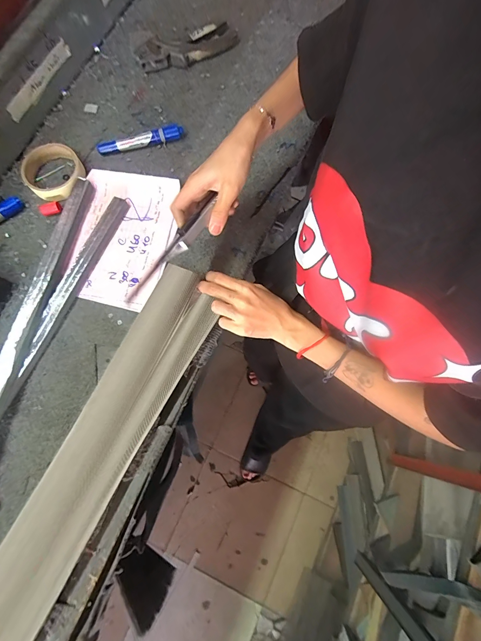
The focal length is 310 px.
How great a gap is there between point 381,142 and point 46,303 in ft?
1.400

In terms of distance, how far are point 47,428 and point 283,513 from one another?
1098 millimetres

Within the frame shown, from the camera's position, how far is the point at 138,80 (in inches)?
21.31

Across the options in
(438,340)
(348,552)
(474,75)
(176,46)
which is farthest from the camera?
(348,552)

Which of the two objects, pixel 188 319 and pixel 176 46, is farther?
pixel 176 46

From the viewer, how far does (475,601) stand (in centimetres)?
43.0

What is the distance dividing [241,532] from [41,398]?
110.1 centimetres

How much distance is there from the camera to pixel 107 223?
1.486 feet

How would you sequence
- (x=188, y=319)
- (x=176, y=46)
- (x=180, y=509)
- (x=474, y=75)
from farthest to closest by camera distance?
(x=180, y=509)
(x=176, y=46)
(x=188, y=319)
(x=474, y=75)

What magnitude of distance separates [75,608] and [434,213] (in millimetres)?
520

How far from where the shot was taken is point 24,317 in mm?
407

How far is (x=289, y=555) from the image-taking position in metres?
1.157

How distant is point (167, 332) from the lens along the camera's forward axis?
404 millimetres

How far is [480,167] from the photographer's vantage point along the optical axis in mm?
161

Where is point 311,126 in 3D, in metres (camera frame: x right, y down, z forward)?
(0.115, -0.314, 0.497)

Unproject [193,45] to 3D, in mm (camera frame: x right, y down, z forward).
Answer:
(-80, -472, 527)

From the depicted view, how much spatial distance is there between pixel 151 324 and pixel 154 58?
47.1cm

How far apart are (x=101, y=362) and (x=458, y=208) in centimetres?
41.3

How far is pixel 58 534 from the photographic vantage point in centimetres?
34.5

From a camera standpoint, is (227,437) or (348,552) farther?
(227,437)

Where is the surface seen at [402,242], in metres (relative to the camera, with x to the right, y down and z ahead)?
(0.107, -0.051, 0.203)

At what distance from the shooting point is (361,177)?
0.212 m

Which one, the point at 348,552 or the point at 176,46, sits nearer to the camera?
the point at 176,46
